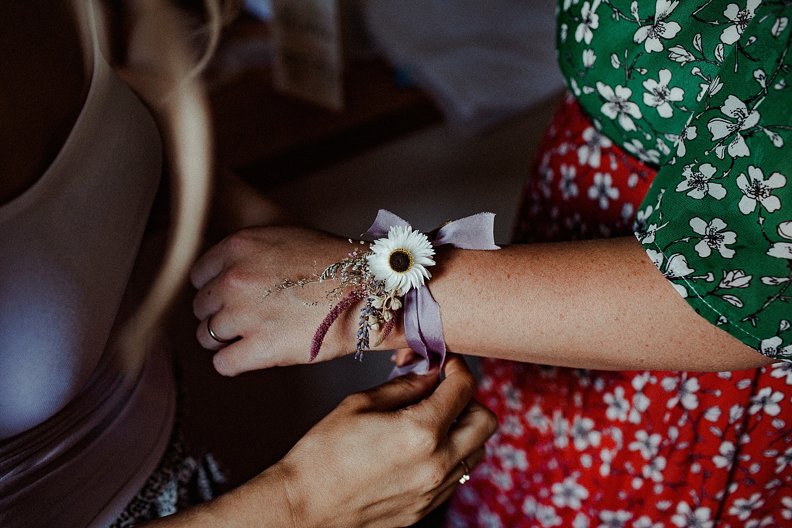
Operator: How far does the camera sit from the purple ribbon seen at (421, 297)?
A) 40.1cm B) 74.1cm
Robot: A
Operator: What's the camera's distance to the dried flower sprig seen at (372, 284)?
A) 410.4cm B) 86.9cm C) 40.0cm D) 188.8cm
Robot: C
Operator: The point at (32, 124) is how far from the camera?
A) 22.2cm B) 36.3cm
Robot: B
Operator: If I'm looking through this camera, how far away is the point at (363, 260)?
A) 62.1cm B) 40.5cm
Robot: B
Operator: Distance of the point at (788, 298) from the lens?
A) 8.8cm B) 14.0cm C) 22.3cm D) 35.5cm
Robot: D
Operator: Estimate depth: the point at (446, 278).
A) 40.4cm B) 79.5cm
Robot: A
